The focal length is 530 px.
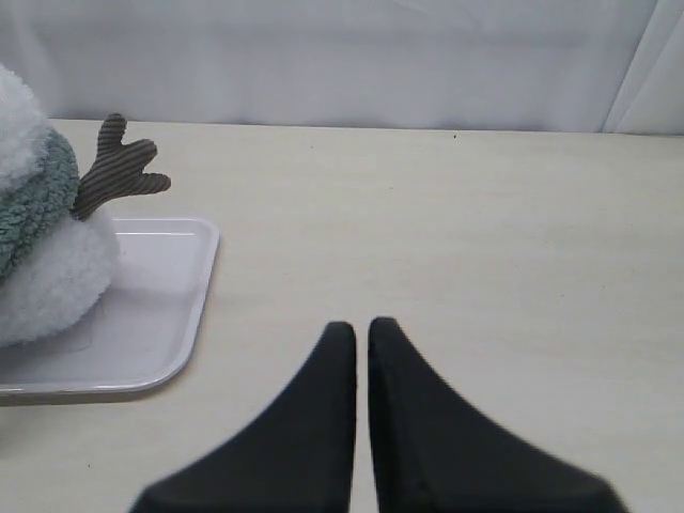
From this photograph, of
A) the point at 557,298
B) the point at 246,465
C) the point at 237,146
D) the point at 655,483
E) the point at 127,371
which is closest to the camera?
the point at 246,465

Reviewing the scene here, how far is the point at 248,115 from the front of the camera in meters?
0.74

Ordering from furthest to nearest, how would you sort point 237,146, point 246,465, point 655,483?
1. point 237,146
2. point 655,483
3. point 246,465

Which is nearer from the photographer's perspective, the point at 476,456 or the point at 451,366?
the point at 476,456

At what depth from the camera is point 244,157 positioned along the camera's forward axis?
64.9cm

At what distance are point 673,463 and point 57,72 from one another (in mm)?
792

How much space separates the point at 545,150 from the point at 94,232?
551mm

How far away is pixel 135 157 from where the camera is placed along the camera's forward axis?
1.168 ft

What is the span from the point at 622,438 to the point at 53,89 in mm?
771

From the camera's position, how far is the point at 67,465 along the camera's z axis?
0.31 metres

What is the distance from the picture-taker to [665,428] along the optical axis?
1.113ft

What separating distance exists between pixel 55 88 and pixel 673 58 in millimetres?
814

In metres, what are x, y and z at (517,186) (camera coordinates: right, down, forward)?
(0.201, -0.056, 0.600)

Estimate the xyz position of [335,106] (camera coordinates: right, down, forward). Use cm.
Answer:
(-0.8, -18.0, 72.9)

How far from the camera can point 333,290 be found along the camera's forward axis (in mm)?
440

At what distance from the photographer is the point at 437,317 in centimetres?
41.5

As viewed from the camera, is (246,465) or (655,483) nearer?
(246,465)

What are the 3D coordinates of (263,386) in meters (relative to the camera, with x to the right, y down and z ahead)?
(-0.052, 0.101, 0.356)

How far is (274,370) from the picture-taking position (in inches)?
14.46

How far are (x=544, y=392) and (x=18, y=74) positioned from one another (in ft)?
2.47

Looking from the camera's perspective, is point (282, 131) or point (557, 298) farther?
point (282, 131)

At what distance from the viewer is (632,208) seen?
567 mm

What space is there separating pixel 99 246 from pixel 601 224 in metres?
0.46
